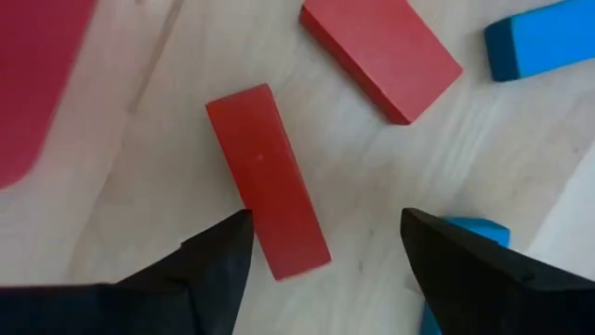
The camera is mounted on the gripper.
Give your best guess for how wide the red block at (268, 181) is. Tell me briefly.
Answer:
0.024 m
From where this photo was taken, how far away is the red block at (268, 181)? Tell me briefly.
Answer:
0.112 m.
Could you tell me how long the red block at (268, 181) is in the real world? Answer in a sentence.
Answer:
My estimate is 0.073 m.
